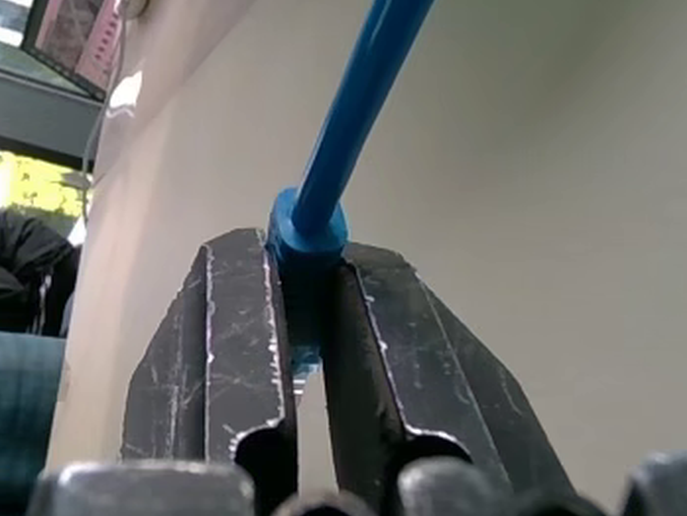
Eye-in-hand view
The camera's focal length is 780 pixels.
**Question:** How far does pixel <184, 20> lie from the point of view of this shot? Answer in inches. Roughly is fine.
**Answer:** Maybe 22 inches.

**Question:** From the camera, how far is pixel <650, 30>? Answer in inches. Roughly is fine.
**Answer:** Roughly 7 inches.

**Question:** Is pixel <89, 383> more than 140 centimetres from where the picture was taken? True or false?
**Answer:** False.

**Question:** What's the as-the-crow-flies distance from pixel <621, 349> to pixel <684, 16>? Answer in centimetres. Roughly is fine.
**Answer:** ~7 centimetres

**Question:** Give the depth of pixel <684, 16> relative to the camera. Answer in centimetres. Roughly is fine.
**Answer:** 18 centimetres or so.

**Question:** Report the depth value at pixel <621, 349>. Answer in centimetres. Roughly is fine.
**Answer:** Estimated at 17 centimetres.

